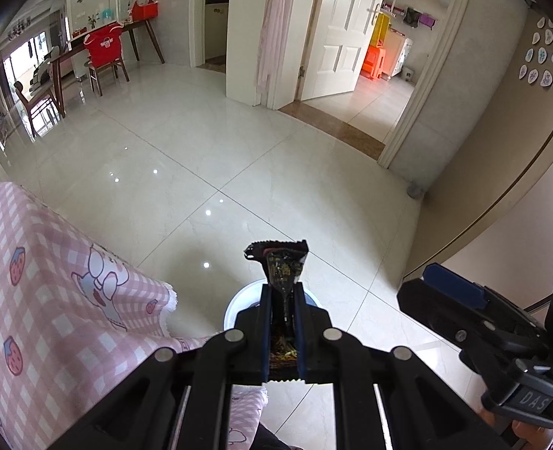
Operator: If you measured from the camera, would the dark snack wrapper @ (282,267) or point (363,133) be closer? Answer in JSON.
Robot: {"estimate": "dark snack wrapper @ (282,267)"}
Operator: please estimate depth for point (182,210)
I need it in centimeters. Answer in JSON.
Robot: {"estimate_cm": 93.0}
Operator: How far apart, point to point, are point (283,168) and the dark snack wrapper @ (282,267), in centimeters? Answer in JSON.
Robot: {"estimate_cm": 106.1}
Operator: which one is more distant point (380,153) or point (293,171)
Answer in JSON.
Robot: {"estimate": "point (380,153)"}
